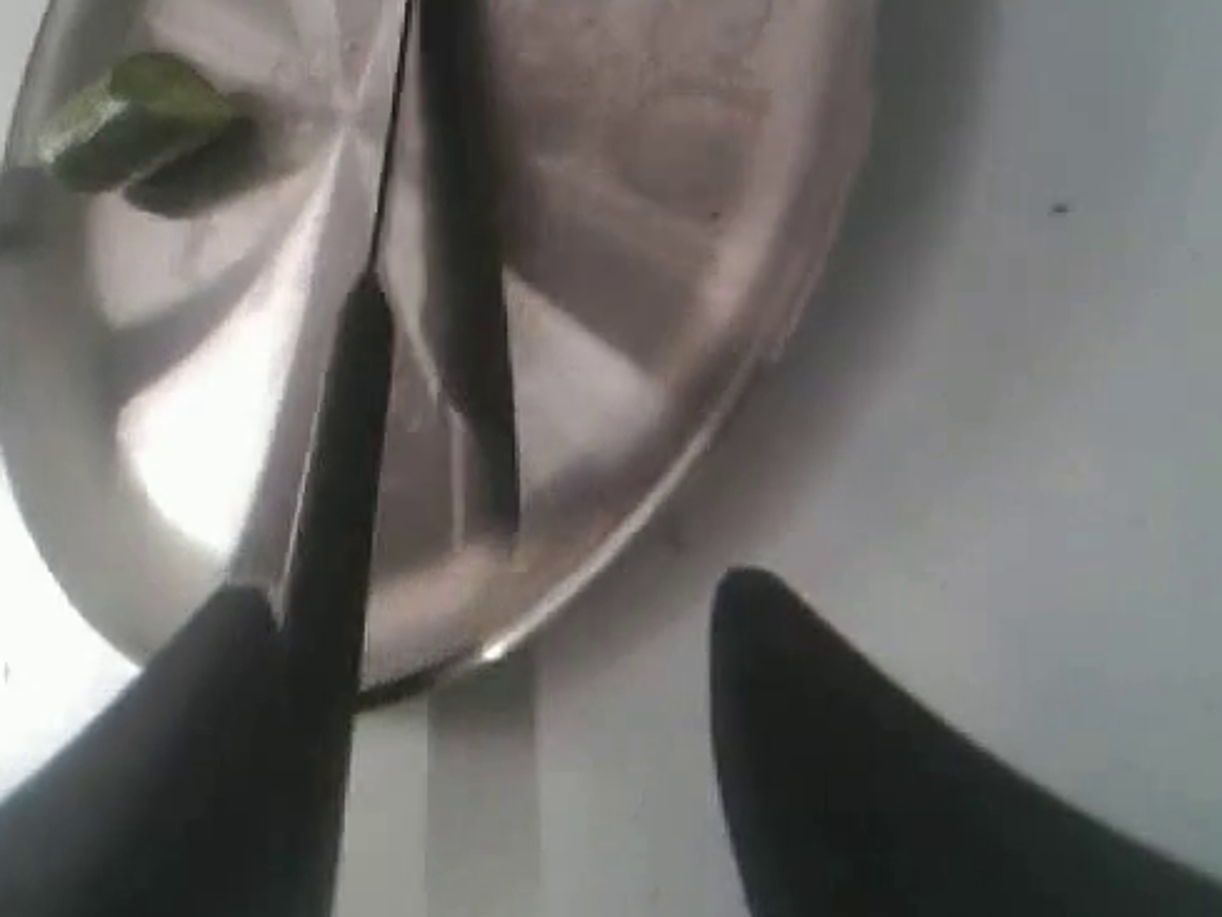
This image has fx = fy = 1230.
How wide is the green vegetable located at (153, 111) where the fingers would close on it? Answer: 2.4cm.
